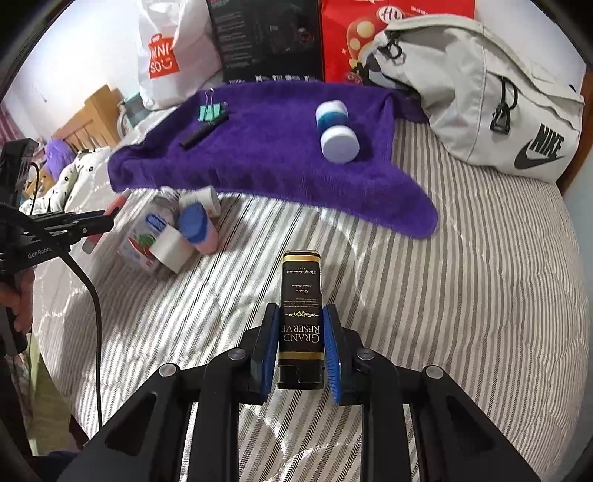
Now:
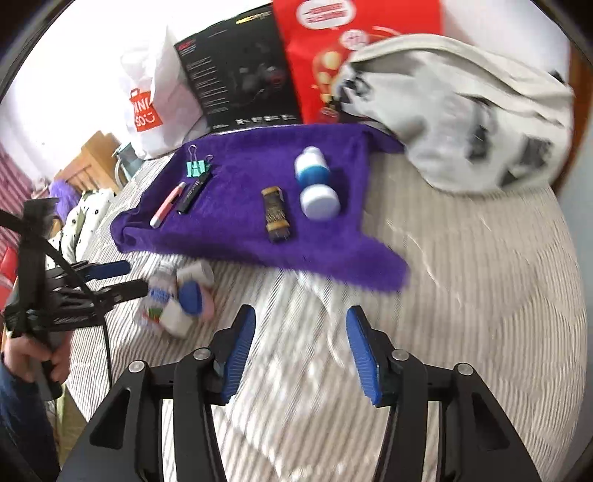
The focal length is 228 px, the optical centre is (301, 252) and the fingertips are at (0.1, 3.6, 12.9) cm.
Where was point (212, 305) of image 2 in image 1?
[216, 237]
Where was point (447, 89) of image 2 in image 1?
[478, 64]
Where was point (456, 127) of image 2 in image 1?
[483, 99]
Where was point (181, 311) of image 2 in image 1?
[179, 241]
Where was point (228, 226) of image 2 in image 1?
[241, 160]
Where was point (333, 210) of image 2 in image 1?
[353, 155]
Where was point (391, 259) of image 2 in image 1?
[424, 199]
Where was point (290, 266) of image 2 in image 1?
[313, 197]
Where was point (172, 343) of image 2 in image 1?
[160, 283]
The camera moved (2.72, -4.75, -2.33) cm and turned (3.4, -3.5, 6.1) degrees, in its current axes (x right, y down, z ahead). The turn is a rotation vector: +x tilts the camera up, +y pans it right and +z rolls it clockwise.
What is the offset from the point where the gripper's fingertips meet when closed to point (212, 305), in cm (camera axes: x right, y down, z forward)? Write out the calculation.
Same point in image 1: (216, 237)
Lens distortion: too large to triangulate
Estimated depth ~ 20.8 cm
Right of the camera ~ -8.8 cm
Down from the camera ~ 5.3 cm
From the fingertips = (right, down, depth) - fingertips = (-8.8, 5.3, 20.8) - (0.1, 3.6, 12.9) = (-8.9, 1.7, 7.9) cm
Between the fingers? no
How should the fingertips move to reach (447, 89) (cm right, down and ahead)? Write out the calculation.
Same point in image 1: (478, 64)
Lens distortion: too large to triangulate
Estimated depth ~ 13.5 cm
Right of the camera ~ 13.3 cm
Down from the camera ~ -14.9 cm
From the fingertips = (right, down, depth) - fingertips = (13.3, -14.9, 13.5) - (0.1, 3.6, 12.9) = (13.2, -18.5, 0.6) cm
Between the fingers? no
